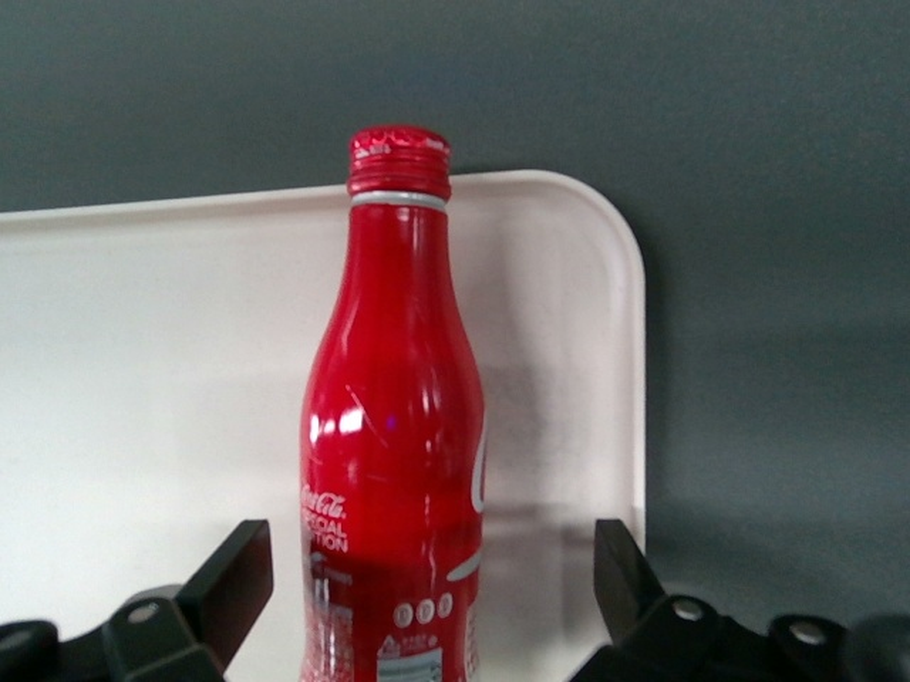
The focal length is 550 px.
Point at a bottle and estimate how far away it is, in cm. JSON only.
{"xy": [400, 428], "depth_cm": 13.5}
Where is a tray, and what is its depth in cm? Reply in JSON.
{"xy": [141, 354], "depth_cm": 21.3}
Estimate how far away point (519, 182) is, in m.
0.176
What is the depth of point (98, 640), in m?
0.095
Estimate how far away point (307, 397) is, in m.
0.148
